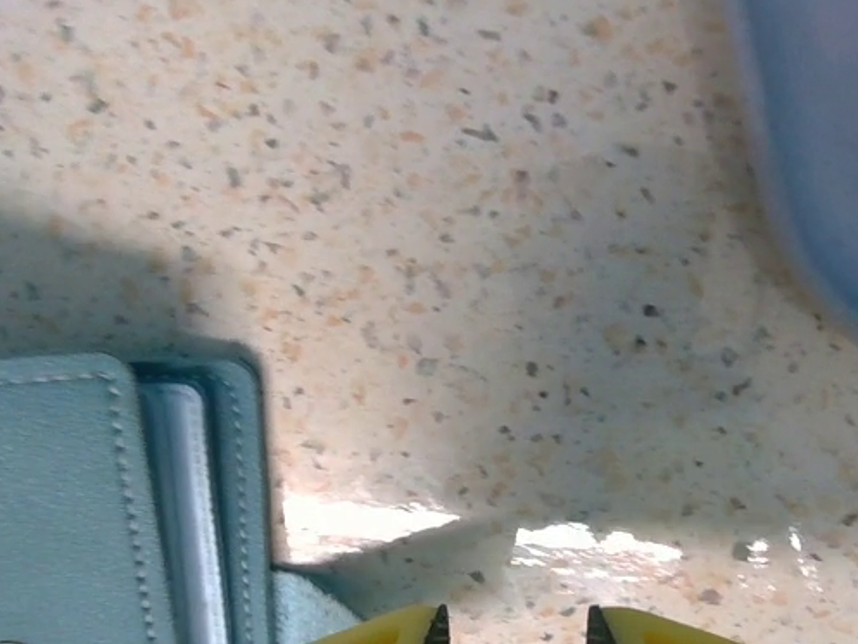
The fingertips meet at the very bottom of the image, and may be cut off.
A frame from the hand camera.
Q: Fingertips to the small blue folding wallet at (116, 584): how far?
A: Around 6.9 centimeters.
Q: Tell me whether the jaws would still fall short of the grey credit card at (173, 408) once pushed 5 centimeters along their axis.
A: No.
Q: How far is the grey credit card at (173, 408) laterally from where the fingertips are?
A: 5.7 centimeters to the left.
